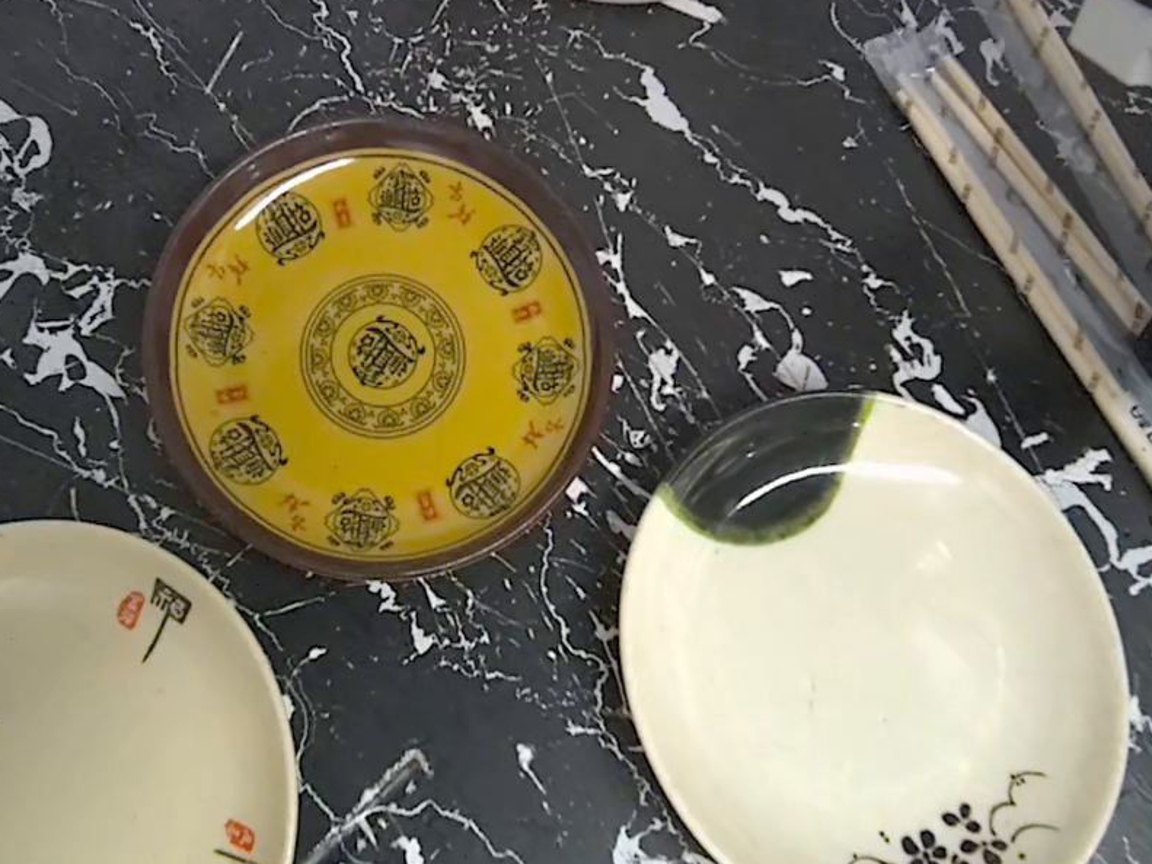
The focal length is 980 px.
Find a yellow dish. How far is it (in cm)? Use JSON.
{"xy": [379, 346], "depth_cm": 32.0}
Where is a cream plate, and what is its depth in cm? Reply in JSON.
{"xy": [19, 729], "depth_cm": 27.5}
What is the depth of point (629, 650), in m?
0.279
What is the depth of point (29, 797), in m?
0.270
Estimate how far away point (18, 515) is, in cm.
30.0
